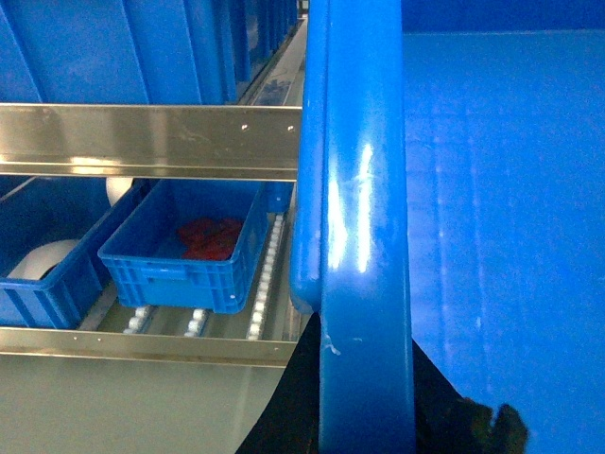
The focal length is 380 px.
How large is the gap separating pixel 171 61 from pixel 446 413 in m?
0.486

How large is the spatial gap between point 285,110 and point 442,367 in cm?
34.1

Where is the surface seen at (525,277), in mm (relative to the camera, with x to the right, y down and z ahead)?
(126, 25, 222)

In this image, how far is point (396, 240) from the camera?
6.9 centimetres

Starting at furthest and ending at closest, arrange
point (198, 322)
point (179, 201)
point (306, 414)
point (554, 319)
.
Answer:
point (179, 201), point (198, 322), point (554, 319), point (306, 414)

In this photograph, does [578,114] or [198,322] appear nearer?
[578,114]

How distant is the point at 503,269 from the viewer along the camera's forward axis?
224mm

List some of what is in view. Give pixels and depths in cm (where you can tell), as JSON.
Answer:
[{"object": "steel rail", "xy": [143, 137]}, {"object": "small bin", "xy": [184, 246], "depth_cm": 113.5}]

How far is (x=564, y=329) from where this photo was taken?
8.51 inches

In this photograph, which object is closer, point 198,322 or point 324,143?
point 324,143

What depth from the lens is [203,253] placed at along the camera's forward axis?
1.089m

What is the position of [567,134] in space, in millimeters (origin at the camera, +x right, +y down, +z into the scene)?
(164, -64, 241)

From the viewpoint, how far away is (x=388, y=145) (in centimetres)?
7.4

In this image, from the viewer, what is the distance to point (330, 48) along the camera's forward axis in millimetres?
79

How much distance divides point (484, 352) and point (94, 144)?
20.16 inches

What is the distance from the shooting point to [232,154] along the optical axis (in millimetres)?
498

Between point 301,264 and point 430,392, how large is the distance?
0.034 meters

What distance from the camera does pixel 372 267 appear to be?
0.069m
